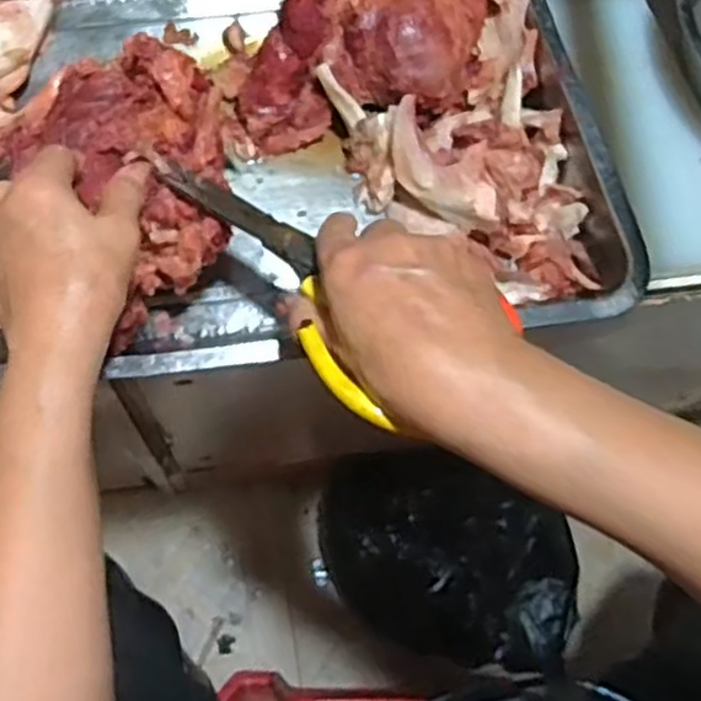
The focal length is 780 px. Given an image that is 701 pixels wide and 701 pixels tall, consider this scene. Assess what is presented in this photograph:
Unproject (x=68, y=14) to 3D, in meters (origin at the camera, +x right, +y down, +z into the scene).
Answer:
(-0.226, -0.269, 0.559)

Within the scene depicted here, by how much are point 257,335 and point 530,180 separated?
20.8cm

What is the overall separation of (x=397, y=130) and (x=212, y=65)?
6.62 inches

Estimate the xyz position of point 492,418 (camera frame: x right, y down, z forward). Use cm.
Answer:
(5.5, 2.2, 34.5)

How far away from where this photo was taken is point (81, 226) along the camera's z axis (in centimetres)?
36.7

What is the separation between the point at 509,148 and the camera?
53.7 centimetres

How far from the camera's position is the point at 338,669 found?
1131 mm

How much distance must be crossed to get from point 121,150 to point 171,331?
0.407ft

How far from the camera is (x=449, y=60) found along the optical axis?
0.521 m

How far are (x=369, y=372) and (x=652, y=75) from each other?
390 millimetres

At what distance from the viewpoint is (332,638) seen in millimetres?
1147

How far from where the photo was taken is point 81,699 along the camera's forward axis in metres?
0.333

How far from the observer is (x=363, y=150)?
21.24 inches

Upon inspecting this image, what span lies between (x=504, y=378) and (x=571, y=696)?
0.931m

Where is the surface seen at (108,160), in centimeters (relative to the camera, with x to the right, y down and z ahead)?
(-14.2, -11.2, 43.1)

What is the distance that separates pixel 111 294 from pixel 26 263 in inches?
1.74

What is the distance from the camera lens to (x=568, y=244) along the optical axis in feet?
1.723

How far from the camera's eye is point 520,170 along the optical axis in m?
0.526
